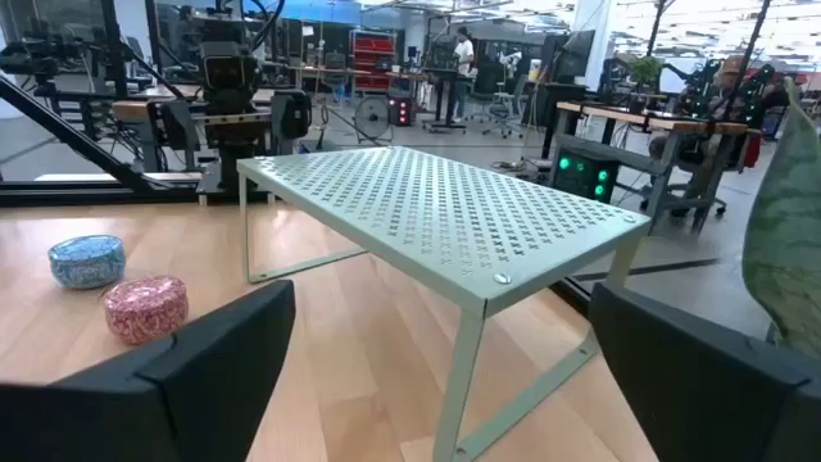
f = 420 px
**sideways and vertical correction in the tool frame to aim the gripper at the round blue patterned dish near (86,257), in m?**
Go 0.332 meters left and 0.113 meters down.

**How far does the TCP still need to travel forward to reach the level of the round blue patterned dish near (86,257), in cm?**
Estimated 27.9 centimeters.

